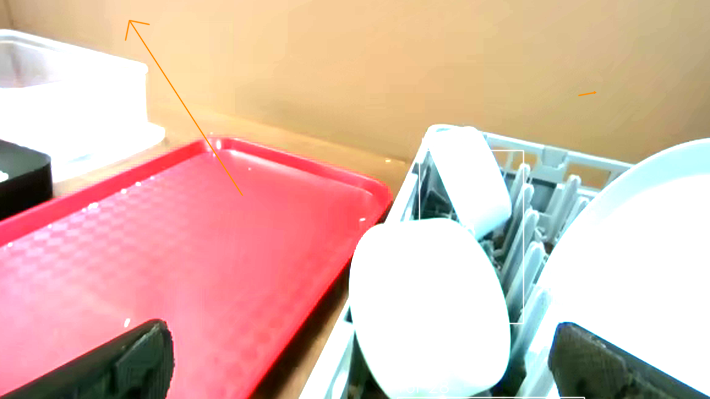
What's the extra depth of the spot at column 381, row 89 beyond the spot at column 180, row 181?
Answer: That's about 102 millimetres.
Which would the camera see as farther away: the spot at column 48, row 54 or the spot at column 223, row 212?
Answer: the spot at column 48, row 54
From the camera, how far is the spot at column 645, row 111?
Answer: Somewhere near 483 millimetres.
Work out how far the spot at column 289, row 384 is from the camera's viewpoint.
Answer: About 279 millimetres.
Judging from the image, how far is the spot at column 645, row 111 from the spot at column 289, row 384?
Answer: Roughly 515 millimetres.
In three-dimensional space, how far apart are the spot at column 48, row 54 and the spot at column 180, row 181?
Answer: They're about 362 millimetres apart.
